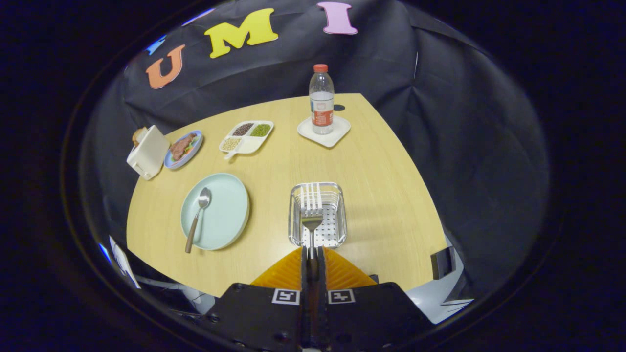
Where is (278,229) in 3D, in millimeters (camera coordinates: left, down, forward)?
(76, 109, 285)

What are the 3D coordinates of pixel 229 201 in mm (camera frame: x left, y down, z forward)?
(203, 56, 319)

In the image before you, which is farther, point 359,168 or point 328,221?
point 359,168

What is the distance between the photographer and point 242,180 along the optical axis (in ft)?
1.193

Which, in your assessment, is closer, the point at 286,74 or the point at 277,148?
the point at 277,148

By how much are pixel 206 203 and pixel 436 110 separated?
101.5cm

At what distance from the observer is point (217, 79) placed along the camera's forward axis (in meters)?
0.504

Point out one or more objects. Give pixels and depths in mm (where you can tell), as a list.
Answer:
- wooden table (381, 195): 316 mm
- pale green plate (215, 211): 306 mm
- water bottle (321, 100)
- divided snack tray (246, 137): 441 mm
- wire cutlery holder (331, 225)

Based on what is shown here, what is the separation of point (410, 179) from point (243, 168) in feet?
1.395

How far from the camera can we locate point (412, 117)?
742 millimetres

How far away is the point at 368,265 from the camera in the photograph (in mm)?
227

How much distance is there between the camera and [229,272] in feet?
0.724

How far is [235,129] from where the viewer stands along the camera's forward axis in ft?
1.587

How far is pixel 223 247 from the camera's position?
0.790ft

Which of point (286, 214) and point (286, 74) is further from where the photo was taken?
point (286, 74)

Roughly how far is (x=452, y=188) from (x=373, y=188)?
659 millimetres

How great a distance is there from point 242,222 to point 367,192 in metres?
0.265

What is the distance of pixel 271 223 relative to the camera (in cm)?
29.3
